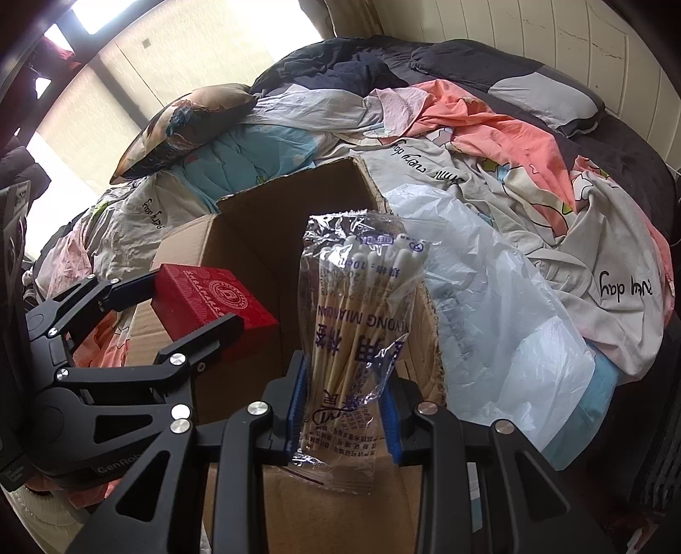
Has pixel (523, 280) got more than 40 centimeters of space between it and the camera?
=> No.
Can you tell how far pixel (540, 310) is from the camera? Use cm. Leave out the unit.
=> 20.6
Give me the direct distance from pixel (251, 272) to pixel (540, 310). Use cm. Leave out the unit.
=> 32.3
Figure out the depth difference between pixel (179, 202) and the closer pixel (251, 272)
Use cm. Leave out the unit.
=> 18.3
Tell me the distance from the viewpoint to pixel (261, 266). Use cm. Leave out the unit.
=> 32.7
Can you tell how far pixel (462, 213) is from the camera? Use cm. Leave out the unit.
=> 28.3
